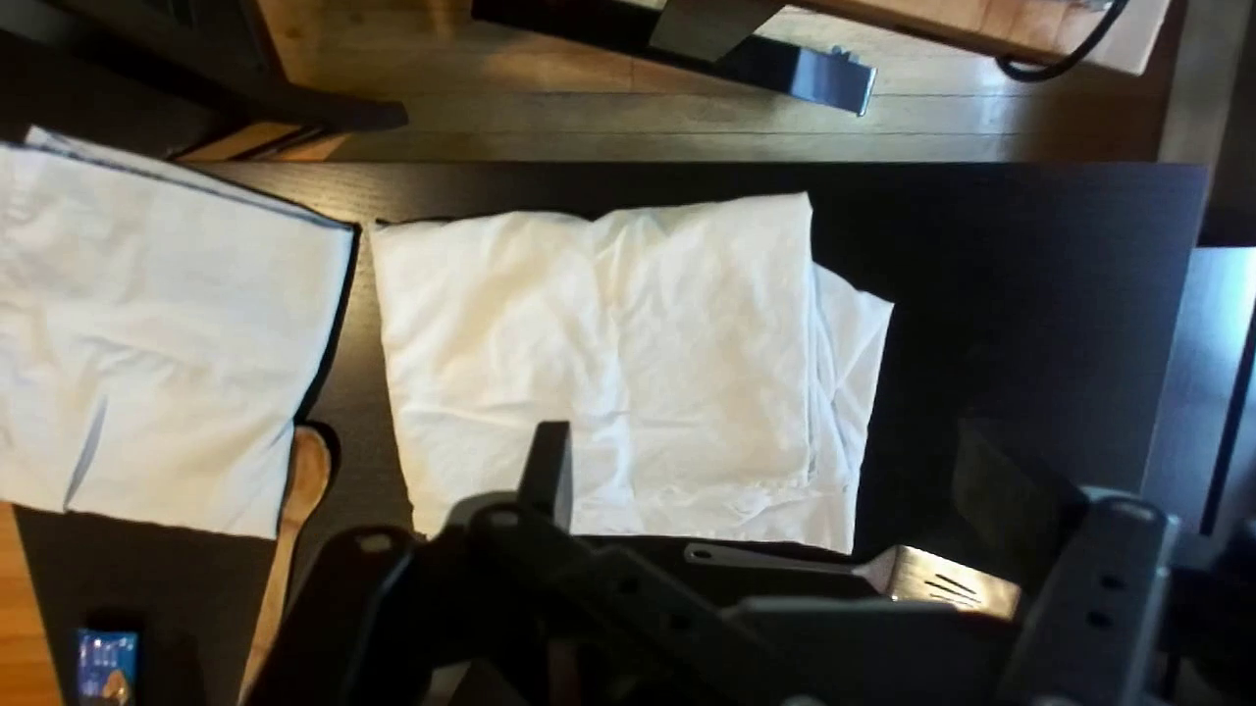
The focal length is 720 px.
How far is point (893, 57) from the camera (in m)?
1.28
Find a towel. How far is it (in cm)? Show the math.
Pixel: (608, 364)
Edges: (390, 401), (879, 369)
Apparent size = √((879 - 390)² + (401 - 369)²) = 490 px
True size ≈ 38.7 cm
Distance = focal length × true size / apparent size = 720 × 38.7 / 490 = 56.9 cm
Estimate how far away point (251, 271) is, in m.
0.52
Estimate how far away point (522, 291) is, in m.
0.53
